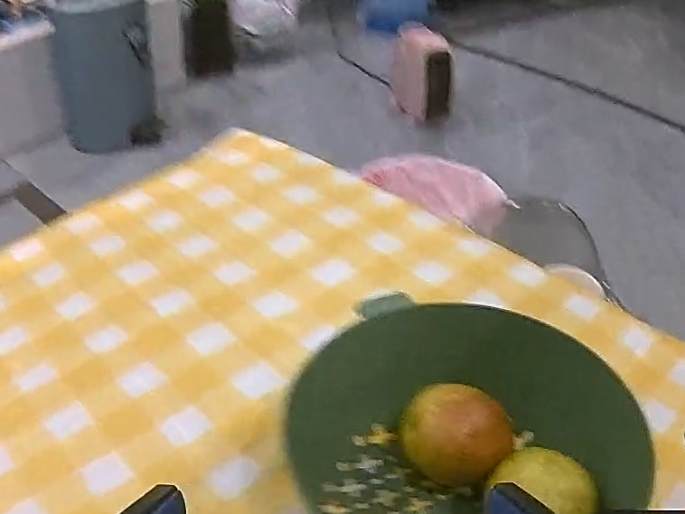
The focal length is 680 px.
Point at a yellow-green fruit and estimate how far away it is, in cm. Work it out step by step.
Location: (455, 433)
Edge pixels: (417, 395), (491, 469)
Size in the image = √((491 − 417)² + (469 − 395)²) = 105 px
True size ≈ 6.0 cm
Depth = focal length × true size ÷ size in the image = 680 × 6.0 ÷ 105 = 38.9 cm
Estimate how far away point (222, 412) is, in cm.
44.9
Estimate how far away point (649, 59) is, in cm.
240.4
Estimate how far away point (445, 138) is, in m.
1.710
